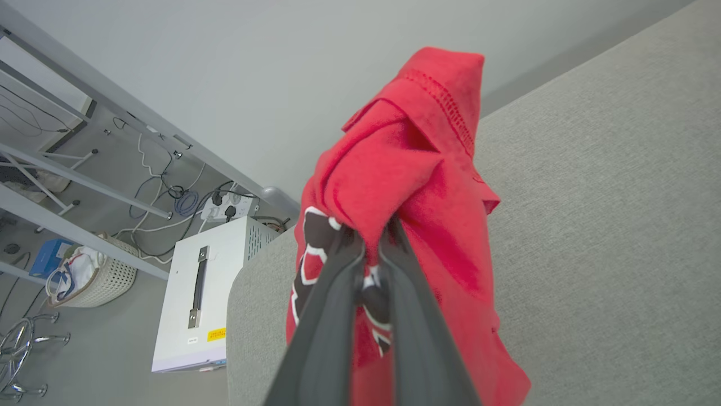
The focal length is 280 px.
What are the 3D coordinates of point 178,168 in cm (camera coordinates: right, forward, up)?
(-87.4, 131.4, 12.4)

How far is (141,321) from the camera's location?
3.072ft

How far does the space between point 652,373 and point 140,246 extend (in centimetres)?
148.8

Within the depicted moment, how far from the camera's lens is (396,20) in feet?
1.370

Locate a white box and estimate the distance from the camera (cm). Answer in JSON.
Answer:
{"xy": [196, 299], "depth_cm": 65.6}

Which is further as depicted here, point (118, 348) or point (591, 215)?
point (118, 348)

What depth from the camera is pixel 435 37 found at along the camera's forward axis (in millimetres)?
458

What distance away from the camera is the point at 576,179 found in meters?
0.274

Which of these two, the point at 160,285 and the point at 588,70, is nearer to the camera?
the point at 588,70

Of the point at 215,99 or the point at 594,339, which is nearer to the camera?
the point at 594,339

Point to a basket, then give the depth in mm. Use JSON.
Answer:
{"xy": [96, 277], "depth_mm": 939}

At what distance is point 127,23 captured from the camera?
0.319m

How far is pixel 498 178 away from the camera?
0.308 m

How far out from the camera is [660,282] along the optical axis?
0.690 ft

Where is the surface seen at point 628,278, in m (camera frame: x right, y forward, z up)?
(0.227, 0.220, -0.071)

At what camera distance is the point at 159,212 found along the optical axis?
1092mm

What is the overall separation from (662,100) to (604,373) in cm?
29.0

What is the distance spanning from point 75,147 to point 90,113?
0.947 ft

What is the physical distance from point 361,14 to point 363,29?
2.0 centimetres
